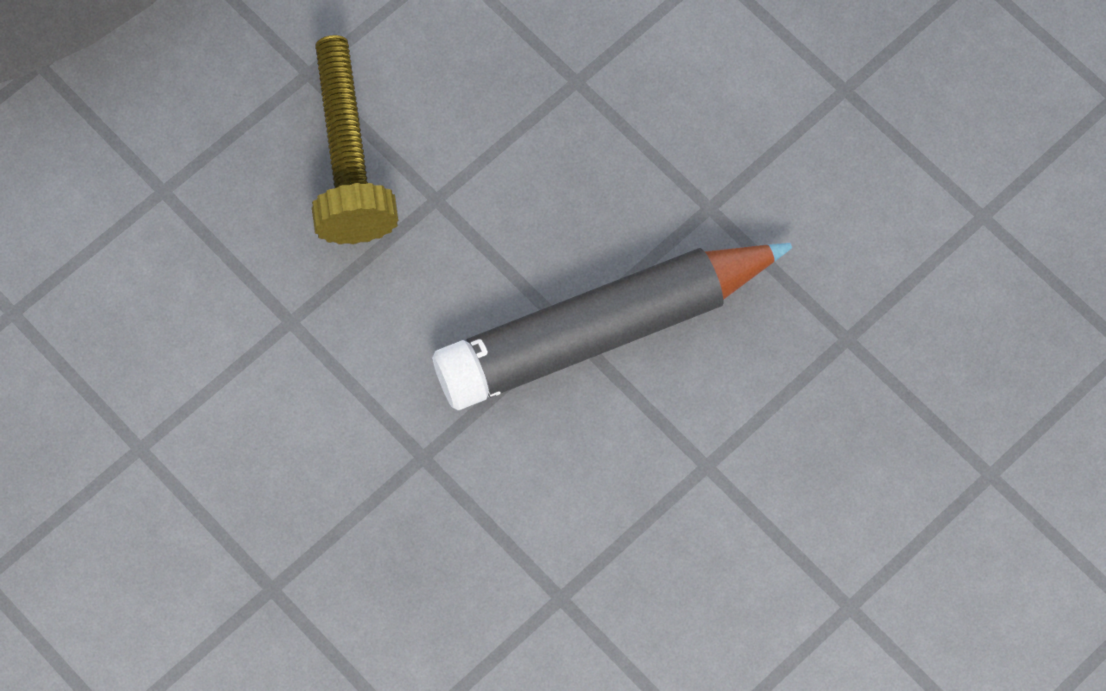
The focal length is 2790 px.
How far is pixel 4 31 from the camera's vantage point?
0.646m

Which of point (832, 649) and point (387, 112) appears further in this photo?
point (387, 112)

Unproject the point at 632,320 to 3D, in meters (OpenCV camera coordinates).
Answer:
(0.018, -0.006, 0.622)

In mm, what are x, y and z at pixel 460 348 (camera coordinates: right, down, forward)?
(-20, 1, 618)

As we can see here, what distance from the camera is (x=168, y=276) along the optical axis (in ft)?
2.095

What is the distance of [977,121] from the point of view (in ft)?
2.148

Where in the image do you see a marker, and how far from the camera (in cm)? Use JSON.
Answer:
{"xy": [596, 321], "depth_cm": 62.0}

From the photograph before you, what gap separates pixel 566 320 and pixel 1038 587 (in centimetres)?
11.9

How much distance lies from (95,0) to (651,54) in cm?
13.0

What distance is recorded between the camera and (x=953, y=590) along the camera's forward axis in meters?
0.612

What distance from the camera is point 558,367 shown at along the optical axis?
2.043 feet

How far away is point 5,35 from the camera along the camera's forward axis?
0.645m

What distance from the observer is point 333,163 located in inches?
25.14

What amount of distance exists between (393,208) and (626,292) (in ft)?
0.184

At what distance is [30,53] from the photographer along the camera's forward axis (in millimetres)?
640

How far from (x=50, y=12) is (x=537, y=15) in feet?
0.374
